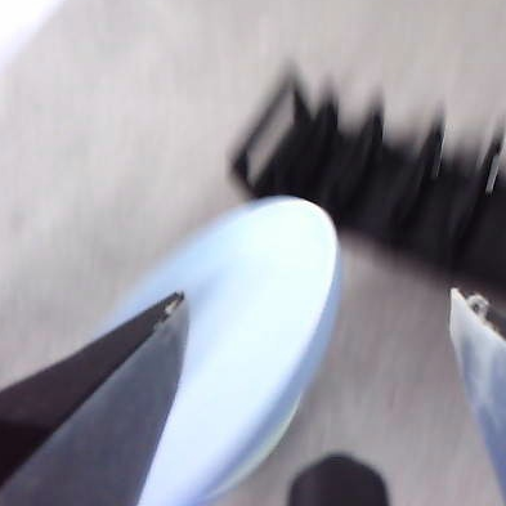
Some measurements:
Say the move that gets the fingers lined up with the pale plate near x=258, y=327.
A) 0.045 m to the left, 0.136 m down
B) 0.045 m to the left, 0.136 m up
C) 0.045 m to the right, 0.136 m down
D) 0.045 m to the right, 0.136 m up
A)
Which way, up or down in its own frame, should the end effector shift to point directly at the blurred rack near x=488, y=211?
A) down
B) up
A)
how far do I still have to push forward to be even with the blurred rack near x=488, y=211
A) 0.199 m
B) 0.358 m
B)
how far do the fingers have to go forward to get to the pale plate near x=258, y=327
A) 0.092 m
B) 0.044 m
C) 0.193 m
C)
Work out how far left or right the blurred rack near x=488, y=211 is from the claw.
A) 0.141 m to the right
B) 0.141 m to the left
A)
